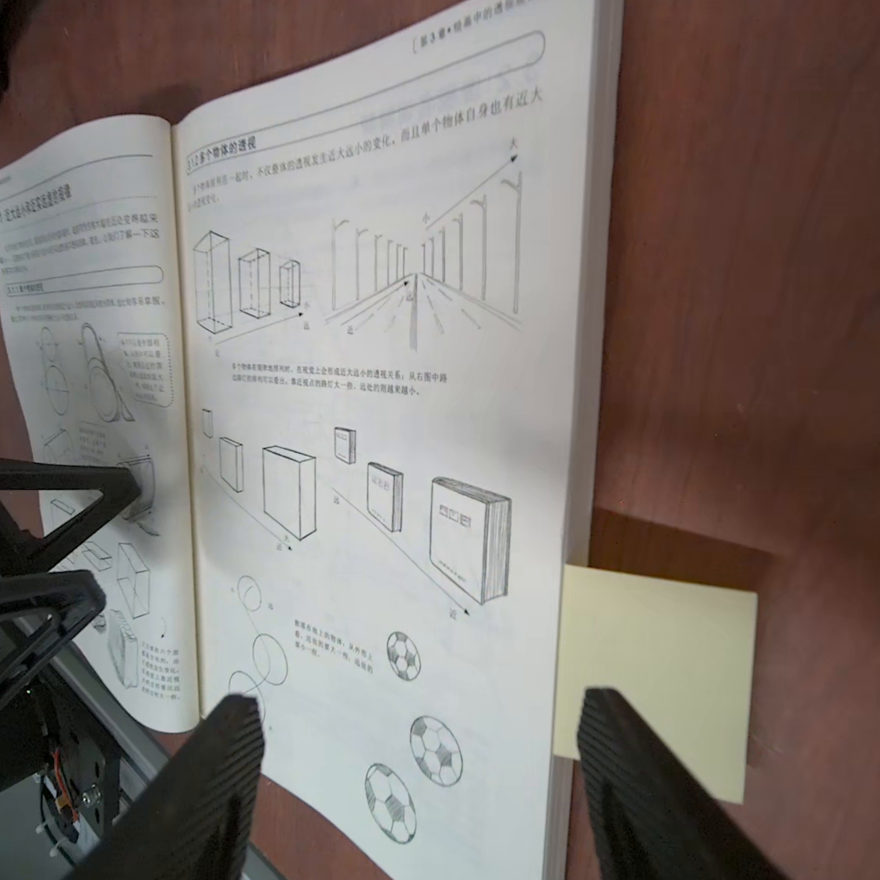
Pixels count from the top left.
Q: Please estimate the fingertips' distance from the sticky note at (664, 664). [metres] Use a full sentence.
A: The gap from the gripper tips to the sticky note at (664, 664) is around 0.071 meters.
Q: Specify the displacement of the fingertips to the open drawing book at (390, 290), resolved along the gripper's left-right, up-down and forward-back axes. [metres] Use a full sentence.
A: The gripper-frame move from the fingertips to the open drawing book at (390, 290) is 0.013 meters to the left, 0.048 meters up and 0.112 meters forward.
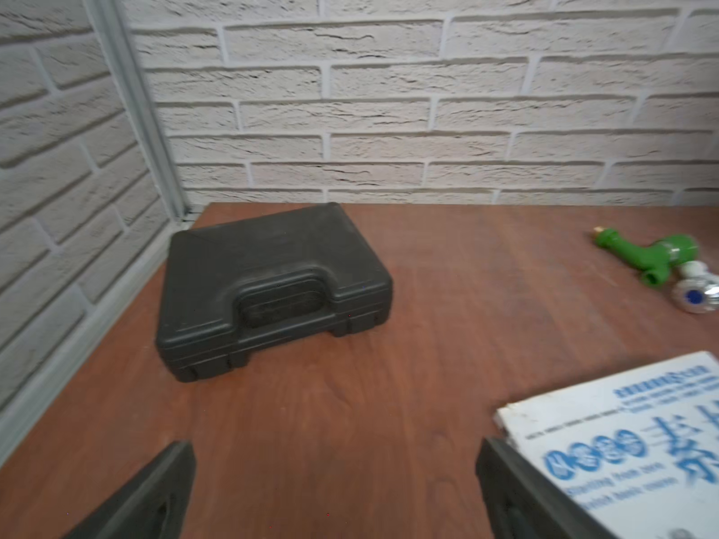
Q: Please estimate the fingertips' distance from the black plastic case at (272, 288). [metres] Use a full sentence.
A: The gap from the gripper tips to the black plastic case at (272, 288) is around 0.237 meters.
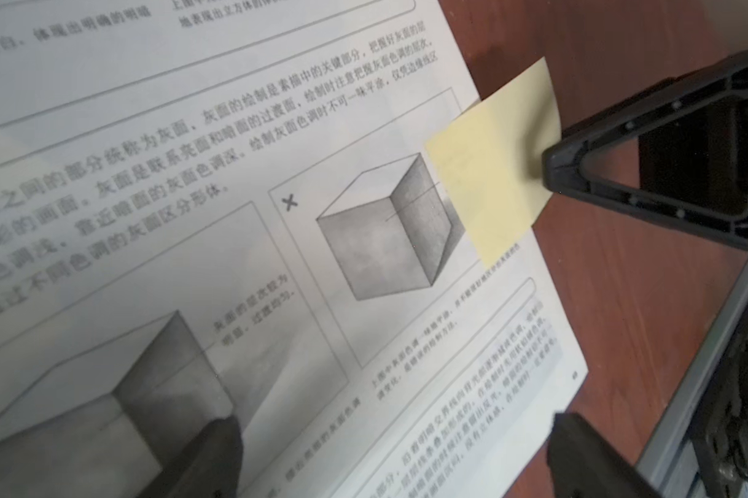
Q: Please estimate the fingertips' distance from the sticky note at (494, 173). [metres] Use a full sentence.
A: The gap from the gripper tips to the sticky note at (494, 173) is around 0.102 meters.
